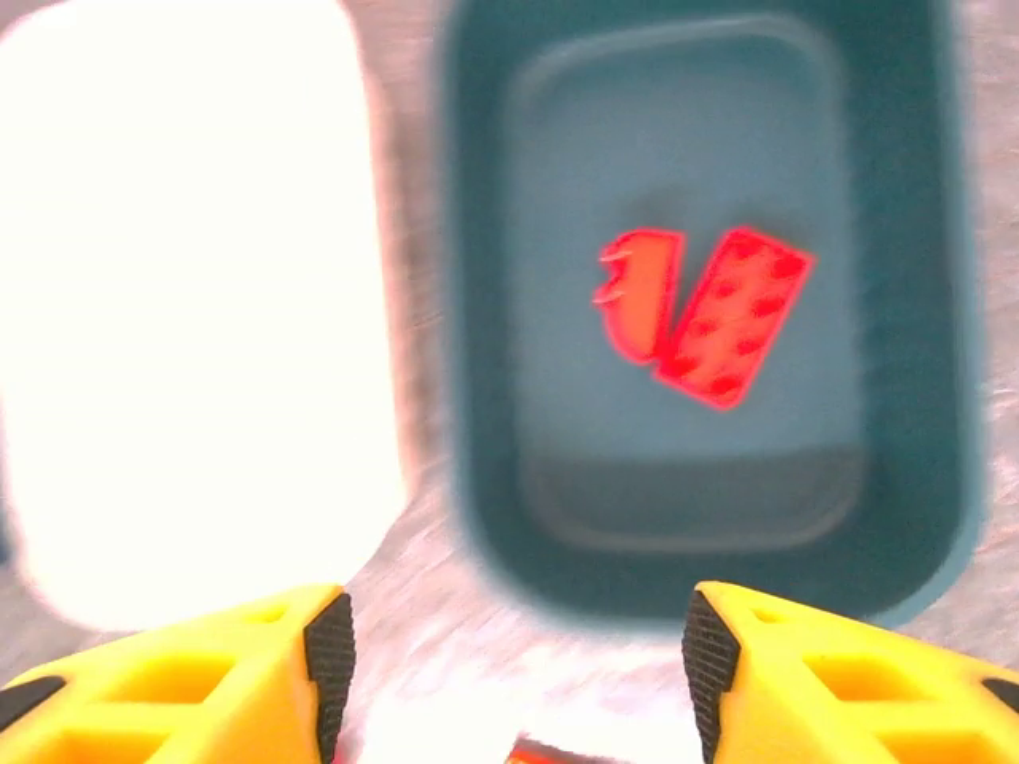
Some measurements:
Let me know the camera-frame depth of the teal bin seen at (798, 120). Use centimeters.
25.0 centimeters

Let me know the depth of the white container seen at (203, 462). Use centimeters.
30.4 centimeters

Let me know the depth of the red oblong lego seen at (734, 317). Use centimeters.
23.7 centimeters

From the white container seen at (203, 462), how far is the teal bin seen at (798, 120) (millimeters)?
310 millimeters

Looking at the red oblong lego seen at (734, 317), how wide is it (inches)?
1.4 inches

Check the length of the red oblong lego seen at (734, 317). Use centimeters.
6.6 centimeters

